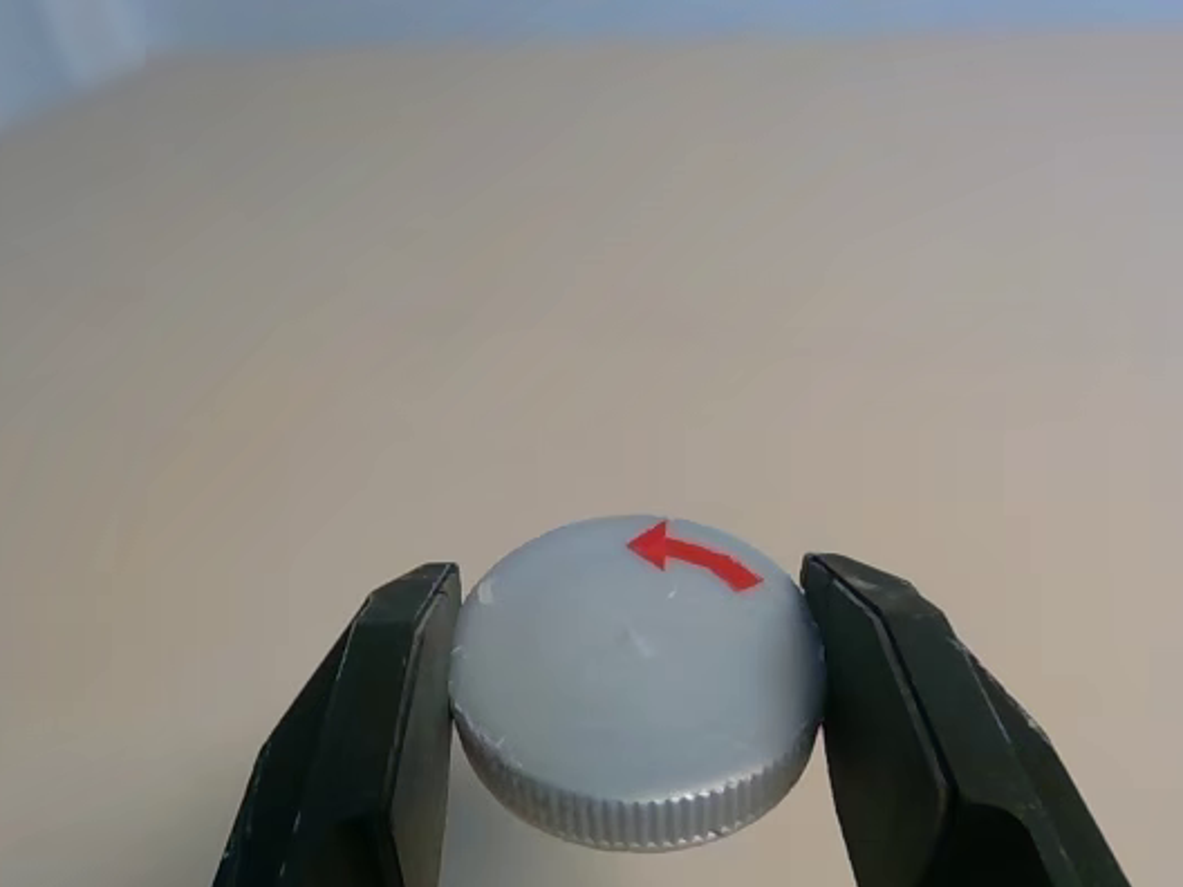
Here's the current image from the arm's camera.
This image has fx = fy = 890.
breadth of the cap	4.8cm.
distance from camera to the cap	11.1cm.
